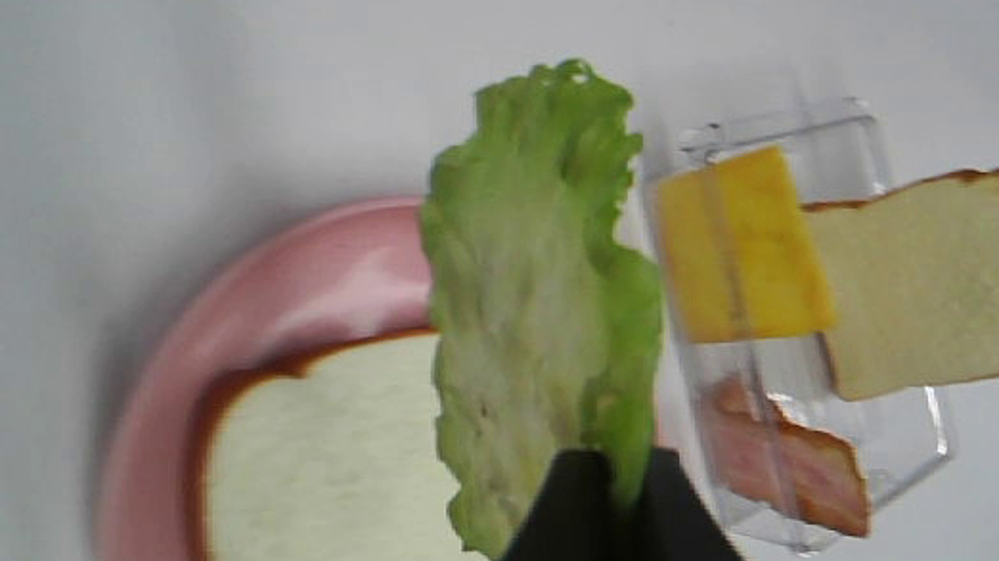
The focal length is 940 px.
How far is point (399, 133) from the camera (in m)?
0.371
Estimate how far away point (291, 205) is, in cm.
34.0
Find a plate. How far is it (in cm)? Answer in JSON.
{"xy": [341, 276], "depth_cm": 33.8}
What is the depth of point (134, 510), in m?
0.281
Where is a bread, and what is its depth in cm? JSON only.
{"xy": [959, 270], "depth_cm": 45.2}
